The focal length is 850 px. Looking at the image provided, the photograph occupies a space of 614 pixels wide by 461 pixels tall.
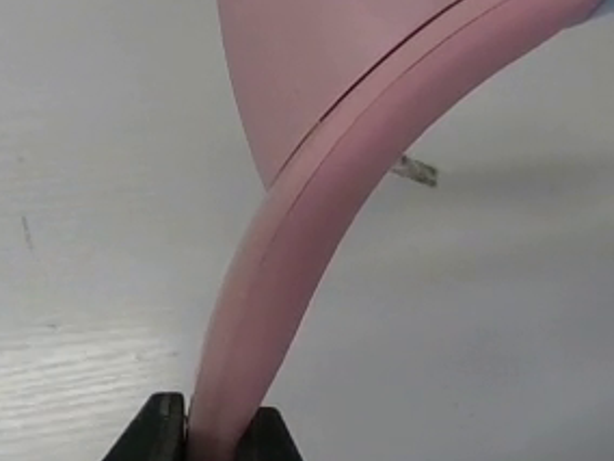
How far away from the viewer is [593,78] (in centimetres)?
42.1

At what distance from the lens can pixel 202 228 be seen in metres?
0.386

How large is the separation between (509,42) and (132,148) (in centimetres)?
28.2

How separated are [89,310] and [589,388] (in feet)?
0.762

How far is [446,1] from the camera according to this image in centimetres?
13.1

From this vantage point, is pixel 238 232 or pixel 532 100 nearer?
pixel 238 232

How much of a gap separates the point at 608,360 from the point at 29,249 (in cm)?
27.1

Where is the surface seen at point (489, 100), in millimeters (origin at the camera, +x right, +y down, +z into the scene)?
(85, -59, 412)

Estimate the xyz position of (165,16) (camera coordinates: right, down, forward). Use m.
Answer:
(-0.066, -0.097, 0.399)

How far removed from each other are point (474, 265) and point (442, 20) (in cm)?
28.2

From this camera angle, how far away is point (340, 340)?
38.6cm

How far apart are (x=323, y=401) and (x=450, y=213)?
105mm

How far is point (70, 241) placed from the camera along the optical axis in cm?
37.7

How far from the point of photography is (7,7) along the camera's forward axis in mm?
390

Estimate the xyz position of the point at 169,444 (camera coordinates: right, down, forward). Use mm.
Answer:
(-20, 30, 117)

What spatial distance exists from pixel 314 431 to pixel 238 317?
0.269 metres

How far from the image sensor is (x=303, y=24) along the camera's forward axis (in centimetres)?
13.6

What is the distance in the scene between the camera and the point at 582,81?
42.0cm

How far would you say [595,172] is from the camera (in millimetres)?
414
